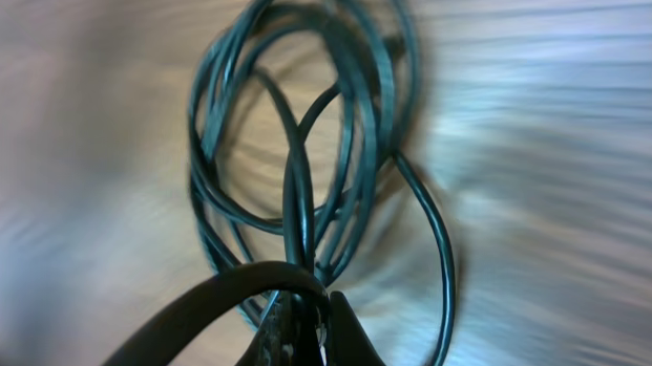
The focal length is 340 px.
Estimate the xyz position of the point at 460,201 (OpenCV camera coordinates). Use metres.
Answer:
(0.053, 0.007, 0.135)

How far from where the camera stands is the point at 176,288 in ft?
0.69

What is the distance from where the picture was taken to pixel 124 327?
23.9 cm

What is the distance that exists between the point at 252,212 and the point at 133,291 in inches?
4.77

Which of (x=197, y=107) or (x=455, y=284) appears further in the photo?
(x=197, y=107)

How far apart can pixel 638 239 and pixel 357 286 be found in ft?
0.34

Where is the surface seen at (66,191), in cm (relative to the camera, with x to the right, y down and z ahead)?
(-19.8, 0.6, 25.6)

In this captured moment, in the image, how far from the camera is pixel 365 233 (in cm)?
15.3

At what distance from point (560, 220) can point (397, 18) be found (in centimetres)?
9.9

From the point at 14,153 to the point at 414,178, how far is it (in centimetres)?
33.8

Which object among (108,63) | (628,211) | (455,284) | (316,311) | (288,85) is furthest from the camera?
(108,63)

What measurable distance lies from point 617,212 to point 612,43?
5.6 centimetres

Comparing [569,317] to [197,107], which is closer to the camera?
[569,317]

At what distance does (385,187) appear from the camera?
147mm

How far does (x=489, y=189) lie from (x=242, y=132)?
0.12m

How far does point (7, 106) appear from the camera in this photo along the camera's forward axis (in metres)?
0.28

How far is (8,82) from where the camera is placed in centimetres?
28.0

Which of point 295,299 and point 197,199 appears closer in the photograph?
point 295,299

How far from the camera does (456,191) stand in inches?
5.34

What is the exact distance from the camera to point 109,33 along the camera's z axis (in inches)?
8.64

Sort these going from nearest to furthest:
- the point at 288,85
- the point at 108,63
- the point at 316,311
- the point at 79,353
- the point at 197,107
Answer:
the point at 316,311 < the point at 288,85 < the point at 197,107 < the point at 108,63 < the point at 79,353

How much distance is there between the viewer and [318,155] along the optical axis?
0.524ft

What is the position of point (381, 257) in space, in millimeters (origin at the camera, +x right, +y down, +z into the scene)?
(25, 33, 152)
